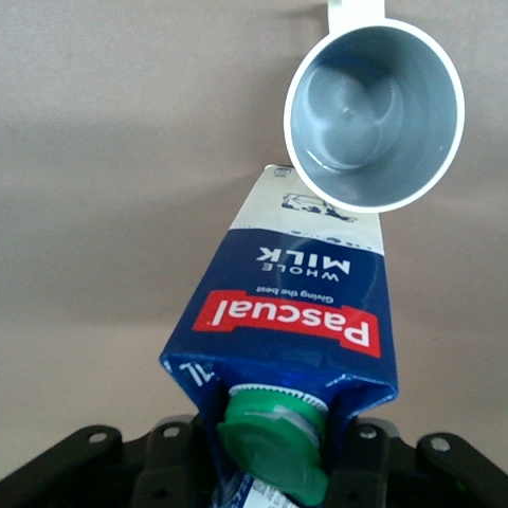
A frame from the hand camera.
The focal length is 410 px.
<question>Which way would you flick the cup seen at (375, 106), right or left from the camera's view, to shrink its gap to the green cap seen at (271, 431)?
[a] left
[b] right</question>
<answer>[a] left</answer>
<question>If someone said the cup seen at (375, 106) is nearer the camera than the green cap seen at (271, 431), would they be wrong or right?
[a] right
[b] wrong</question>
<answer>[b] wrong</answer>
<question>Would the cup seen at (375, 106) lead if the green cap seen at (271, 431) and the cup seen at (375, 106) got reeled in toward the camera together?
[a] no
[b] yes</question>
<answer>[a] no</answer>
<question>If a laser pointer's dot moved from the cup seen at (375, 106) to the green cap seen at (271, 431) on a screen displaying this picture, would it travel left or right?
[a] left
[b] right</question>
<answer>[a] left</answer>
